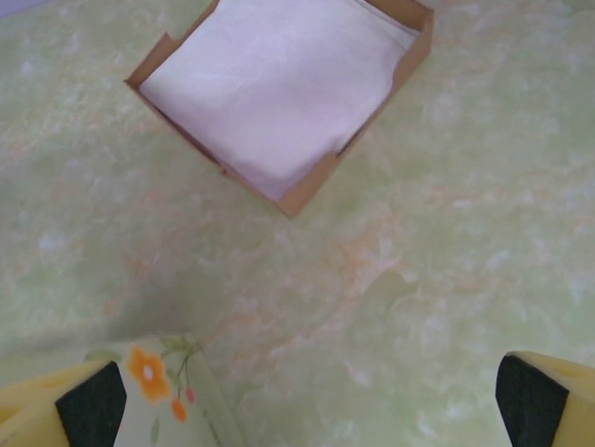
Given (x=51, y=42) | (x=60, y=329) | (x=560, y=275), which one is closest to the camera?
(x=560, y=275)

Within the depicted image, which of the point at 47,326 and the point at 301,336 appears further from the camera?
the point at 47,326

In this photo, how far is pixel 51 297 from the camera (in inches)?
16.28

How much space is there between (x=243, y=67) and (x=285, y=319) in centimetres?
24.2

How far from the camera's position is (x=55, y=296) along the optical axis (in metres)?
0.413

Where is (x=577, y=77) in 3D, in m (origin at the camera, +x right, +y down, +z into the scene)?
(0.243, -0.127, 0.338)

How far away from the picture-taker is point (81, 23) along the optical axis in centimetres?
47.3

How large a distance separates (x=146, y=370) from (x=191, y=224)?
15.5cm

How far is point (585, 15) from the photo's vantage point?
1.136 feet

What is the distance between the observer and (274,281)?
0.365 metres

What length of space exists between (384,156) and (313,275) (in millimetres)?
126

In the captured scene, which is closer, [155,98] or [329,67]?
[329,67]

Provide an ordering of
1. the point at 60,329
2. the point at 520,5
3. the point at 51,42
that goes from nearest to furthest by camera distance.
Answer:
the point at 520,5 < the point at 60,329 < the point at 51,42

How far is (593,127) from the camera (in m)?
0.328

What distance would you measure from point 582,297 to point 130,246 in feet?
1.327

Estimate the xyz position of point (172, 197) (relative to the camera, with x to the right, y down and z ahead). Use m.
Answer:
(-0.125, -0.026, 0.403)

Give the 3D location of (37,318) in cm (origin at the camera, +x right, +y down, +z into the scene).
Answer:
(-26.9, 9.7, 41.3)

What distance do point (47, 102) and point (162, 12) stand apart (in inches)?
6.67

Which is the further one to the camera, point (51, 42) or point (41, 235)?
point (51, 42)

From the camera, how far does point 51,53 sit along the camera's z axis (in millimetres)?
475

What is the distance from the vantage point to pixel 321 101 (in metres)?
0.362

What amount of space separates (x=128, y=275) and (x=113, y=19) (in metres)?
0.302

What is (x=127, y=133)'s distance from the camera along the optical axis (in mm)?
429
